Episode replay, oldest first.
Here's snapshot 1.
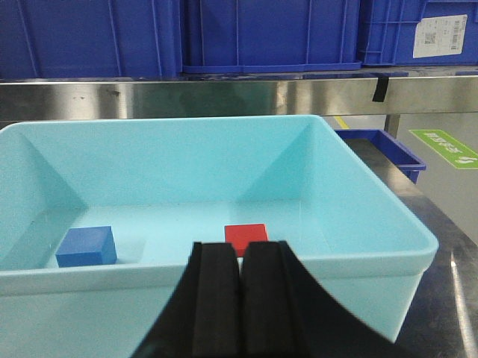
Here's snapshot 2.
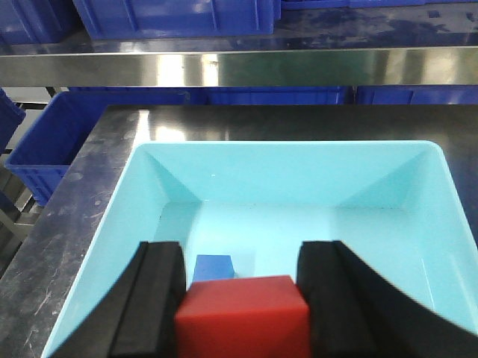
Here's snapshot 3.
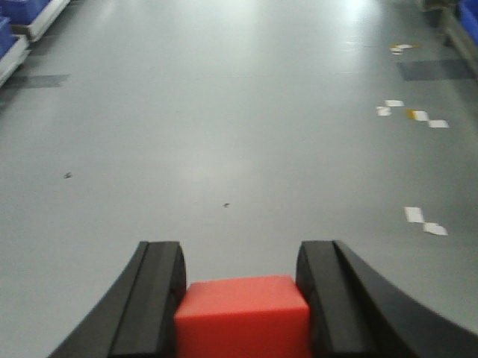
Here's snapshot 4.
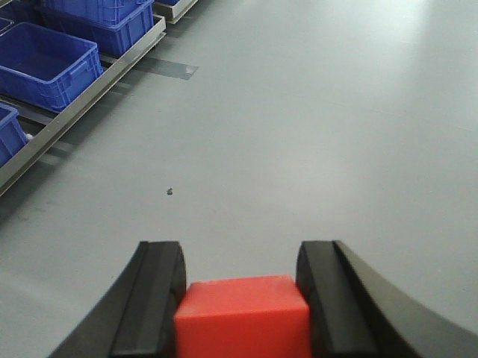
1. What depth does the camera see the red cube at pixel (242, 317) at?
About 96 mm
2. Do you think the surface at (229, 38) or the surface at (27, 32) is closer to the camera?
The surface at (27, 32)
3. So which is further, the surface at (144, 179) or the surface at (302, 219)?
The surface at (144, 179)
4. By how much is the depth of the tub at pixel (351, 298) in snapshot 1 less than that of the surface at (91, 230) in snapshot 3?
1200 mm
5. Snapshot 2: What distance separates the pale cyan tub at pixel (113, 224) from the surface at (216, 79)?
About 296 mm
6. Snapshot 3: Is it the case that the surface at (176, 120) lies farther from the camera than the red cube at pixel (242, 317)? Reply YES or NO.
YES
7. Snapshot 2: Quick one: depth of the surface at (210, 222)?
About 442 mm
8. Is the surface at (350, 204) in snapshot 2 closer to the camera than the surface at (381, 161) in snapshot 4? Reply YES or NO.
YES
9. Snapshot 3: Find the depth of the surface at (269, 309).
About 98 mm
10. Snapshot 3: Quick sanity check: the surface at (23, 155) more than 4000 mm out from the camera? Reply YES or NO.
NO
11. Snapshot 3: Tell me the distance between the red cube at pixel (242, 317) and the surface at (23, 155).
About 1937 mm
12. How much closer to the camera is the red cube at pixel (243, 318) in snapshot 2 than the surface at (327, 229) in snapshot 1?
265 mm
